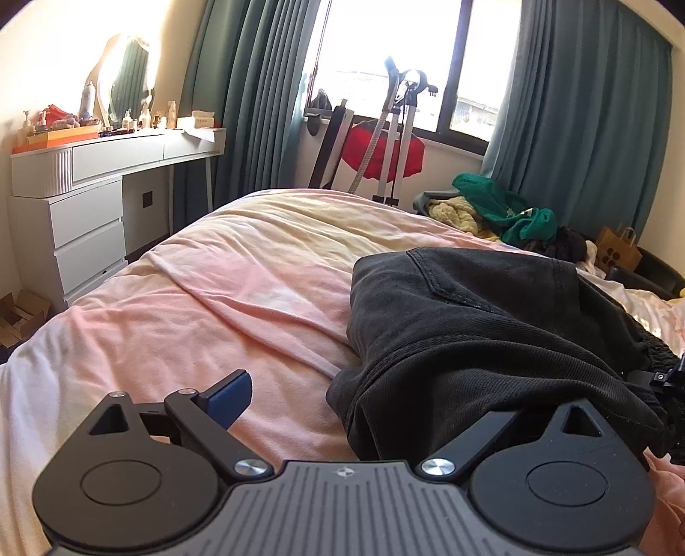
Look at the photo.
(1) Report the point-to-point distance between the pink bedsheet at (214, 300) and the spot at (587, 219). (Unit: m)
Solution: about 2.12 metres
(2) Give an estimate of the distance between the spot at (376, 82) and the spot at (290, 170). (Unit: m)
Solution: about 0.78 metres
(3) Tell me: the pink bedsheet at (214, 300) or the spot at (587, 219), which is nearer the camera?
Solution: the pink bedsheet at (214, 300)
